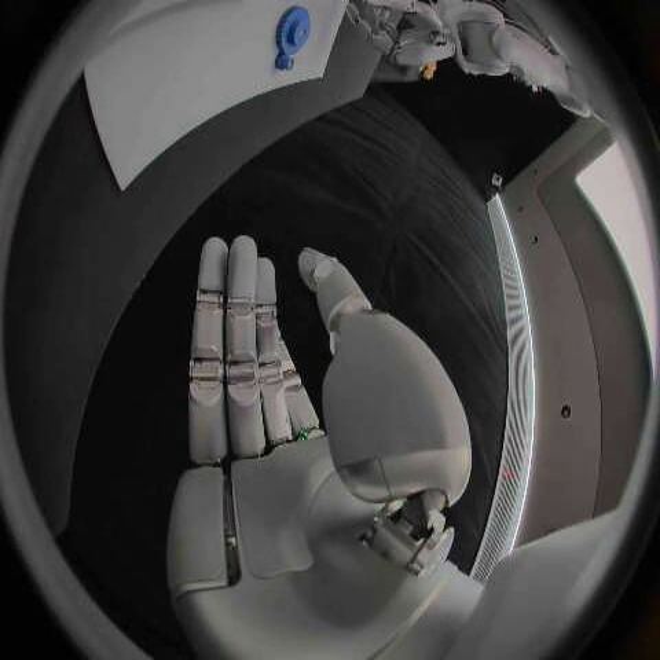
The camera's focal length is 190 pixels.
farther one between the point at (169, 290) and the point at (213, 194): The point at (213, 194).
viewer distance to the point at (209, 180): 0.201 m.
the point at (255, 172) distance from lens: 0.257 m.
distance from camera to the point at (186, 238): 0.194 m.
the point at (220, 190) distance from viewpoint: 0.226 m.
